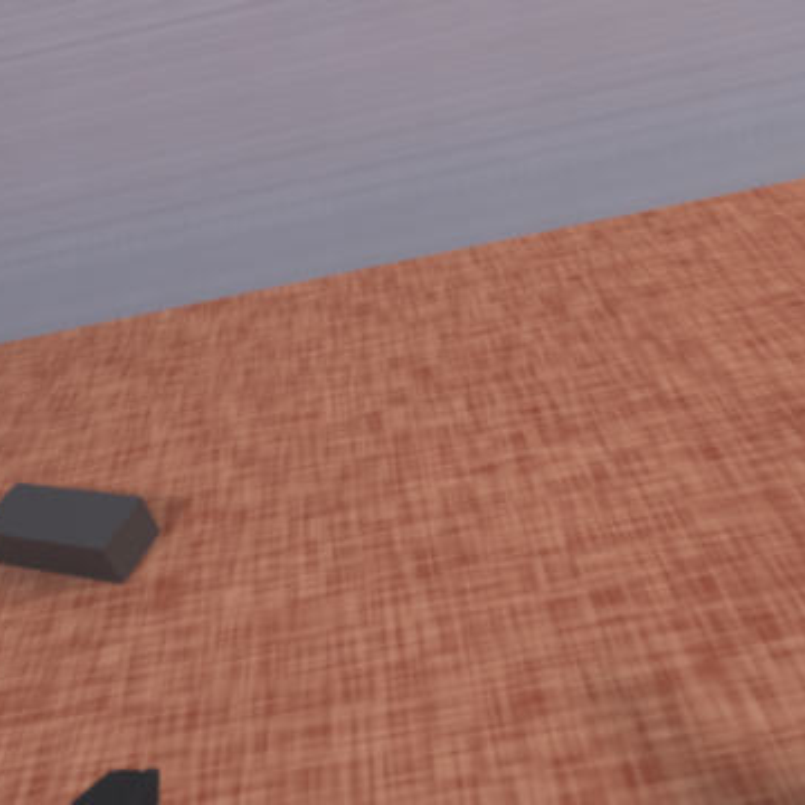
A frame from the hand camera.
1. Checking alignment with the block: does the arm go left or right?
left
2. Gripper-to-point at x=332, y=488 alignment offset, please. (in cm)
left by 5.4 centimetres; up by 0.2 centimetres
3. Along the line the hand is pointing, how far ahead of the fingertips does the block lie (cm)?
20.5 centimetres
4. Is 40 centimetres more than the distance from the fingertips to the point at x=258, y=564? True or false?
true
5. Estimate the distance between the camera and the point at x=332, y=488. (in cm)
36.5 centimetres
